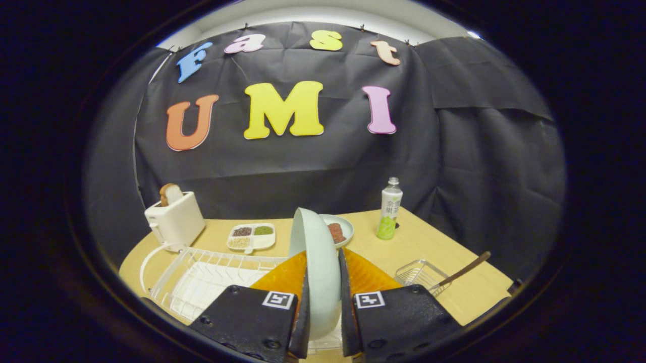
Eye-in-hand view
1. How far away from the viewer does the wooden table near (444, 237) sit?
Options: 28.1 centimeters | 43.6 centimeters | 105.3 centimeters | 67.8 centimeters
43.6 centimeters
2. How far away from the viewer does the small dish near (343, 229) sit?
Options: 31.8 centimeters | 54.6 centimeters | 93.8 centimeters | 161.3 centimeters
54.6 centimeters
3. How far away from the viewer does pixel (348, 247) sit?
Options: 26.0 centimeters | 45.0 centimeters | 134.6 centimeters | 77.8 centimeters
45.0 centimeters
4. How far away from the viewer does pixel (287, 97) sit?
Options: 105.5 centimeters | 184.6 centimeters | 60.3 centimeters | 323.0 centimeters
60.3 centimeters
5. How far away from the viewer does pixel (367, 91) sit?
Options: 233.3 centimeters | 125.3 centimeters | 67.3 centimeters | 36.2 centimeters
67.3 centimeters
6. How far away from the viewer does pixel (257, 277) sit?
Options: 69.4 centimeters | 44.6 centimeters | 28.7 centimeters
28.7 centimeters
